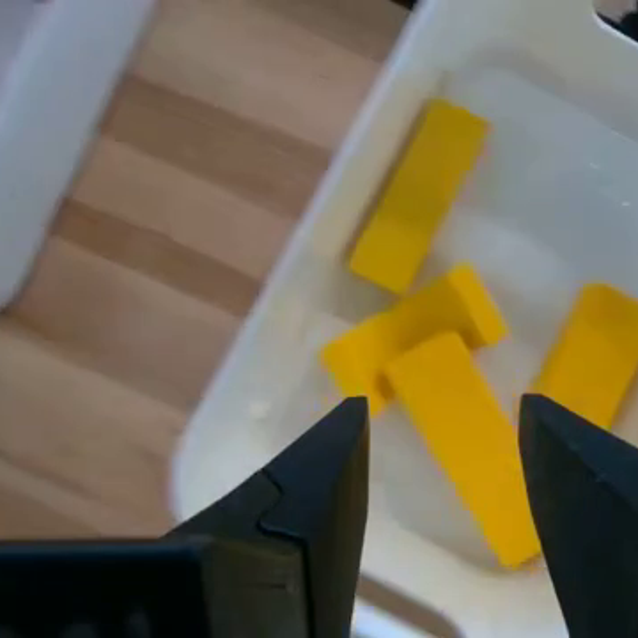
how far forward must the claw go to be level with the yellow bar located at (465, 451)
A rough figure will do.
Estimated 0.09 m.
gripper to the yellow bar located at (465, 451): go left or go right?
Right, I think.
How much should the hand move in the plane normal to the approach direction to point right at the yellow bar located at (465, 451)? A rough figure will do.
Shift 0.02 m to the right and 0.06 m down.
